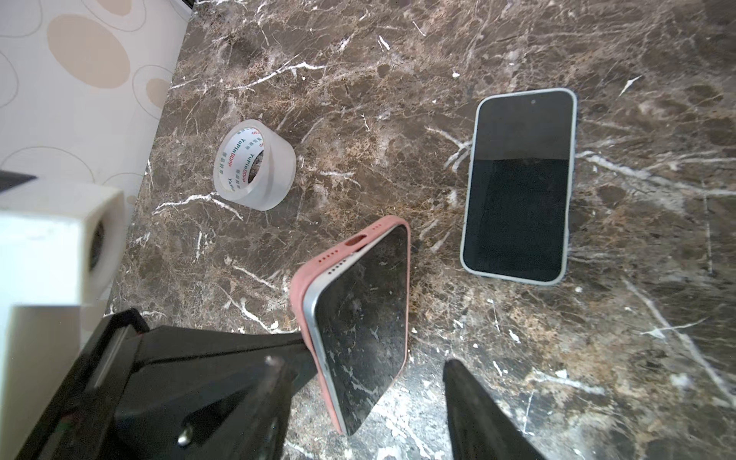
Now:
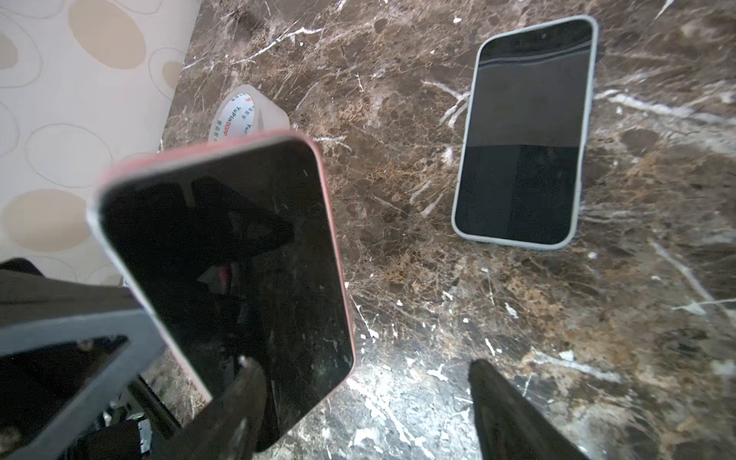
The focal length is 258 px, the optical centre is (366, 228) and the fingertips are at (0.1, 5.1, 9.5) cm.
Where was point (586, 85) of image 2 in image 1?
[570, 146]
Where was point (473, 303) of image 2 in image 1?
[482, 330]
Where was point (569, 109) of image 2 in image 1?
[556, 165]
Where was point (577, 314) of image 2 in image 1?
[569, 339]
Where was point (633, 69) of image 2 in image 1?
[604, 136]
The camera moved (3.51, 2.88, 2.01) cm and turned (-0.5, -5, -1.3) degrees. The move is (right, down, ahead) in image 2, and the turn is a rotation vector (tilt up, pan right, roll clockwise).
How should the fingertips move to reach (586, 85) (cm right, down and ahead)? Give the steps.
Same point in image 1: (570, 146)
Lens distortion: small
Corrected for the turn = (570, 146) rotated by (0.5, 5, 1.3) degrees = (612, 142)
Disparity in y = 142 - 85 = 57 px
Pixels from centre = 142 - 228 = -86 px
Depth = (focal length * move down - pixels from centre * move ahead) / disparity = (258 * 2.88 - (-86) * 2.01) / 57 = (743.04 - (-172.86)) / 57 = 915.9 / 57 = 16.1 cm
Right of the camera ≈ 13.8 cm
Down from the camera ≈ -8.4 cm
From the fingertips = (right, down, depth) - fingertips = (13.8, -8.4, 16.1) - (0.1, 5.1, 9.5) = (13.7, -13.5, 6.6) cm
If I closed now, would that point be between the fingertips? no
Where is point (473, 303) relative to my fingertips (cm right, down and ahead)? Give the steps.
Same point in image 1: (482, 330)
Lens distortion: small
Corrected for the turn = (482, 330) rotated by (0.5, 5, 1.3) degrees = (507, 335)
Disparity in x = 507 - 473 = 34 px
Pixels from centre = 507 - 366 = 141 px
Depth = (focal length * move right - pixels from centre * move ahead) / disparity = (258 * 3.51 - 141 * 2.01) / 34 = (905.58 - 283.41) / 34 = 622.17 / 34 = 18.3 cm
Right of the camera ≈ 7.6 cm
Down from the camera ≈ 4.9 cm
From the fingertips = (right, down, depth) - fingertips = (7.6, 4.9, 18.3) - (0.1, 5.1, 9.5) = (7.5, -0.2, 8.8) cm
If I closed now, would that point be between the fingertips? no
